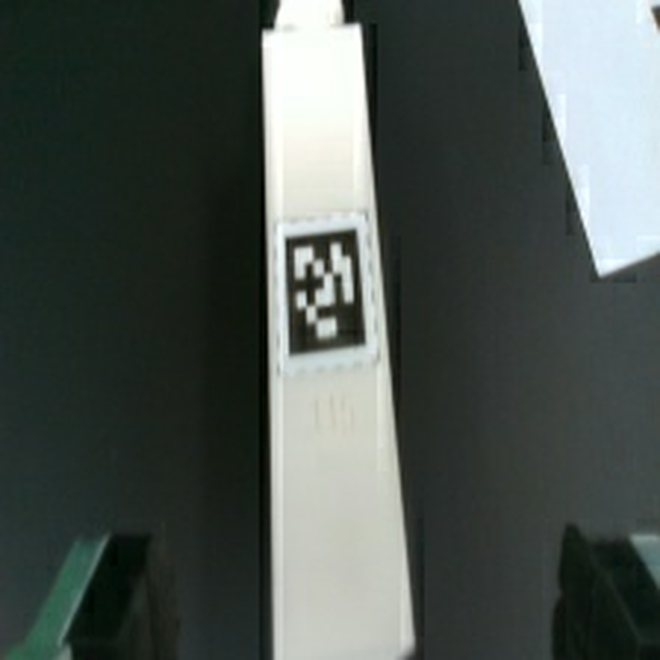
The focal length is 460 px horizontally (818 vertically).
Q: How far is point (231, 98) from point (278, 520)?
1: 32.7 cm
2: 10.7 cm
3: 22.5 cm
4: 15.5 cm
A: 2: 10.7 cm
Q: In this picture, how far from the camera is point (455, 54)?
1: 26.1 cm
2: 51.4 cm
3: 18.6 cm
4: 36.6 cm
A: 3: 18.6 cm
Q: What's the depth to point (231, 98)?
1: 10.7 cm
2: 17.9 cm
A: 2: 17.9 cm
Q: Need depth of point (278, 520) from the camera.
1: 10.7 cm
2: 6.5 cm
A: 1: 10.7 cm
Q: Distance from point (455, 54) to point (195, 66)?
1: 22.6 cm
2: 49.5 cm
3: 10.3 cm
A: 3: 10.3 cm
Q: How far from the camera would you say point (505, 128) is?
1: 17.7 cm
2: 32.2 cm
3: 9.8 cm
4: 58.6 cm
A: 1: 17.7 cm
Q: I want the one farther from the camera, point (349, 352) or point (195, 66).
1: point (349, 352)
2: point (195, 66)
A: 2: point (195, 66)
